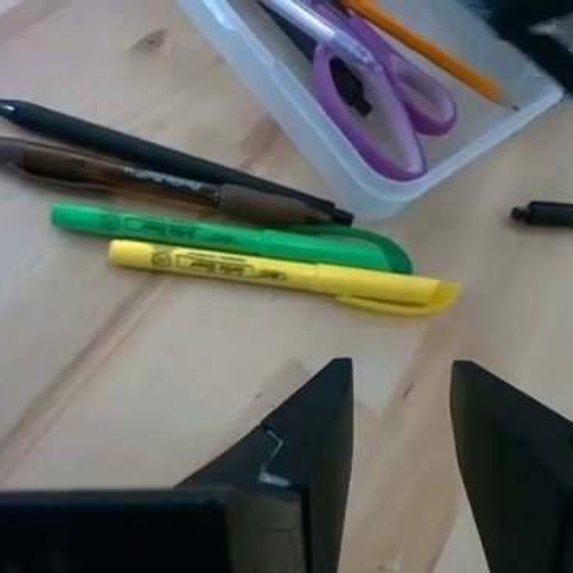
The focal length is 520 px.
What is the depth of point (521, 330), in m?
0.239
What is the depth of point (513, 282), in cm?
24.7
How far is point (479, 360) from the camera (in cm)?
22.6
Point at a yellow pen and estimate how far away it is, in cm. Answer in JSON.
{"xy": [272, 274], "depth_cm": 20.1}
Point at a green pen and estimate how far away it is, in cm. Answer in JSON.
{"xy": [225, 239], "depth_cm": 20.0}
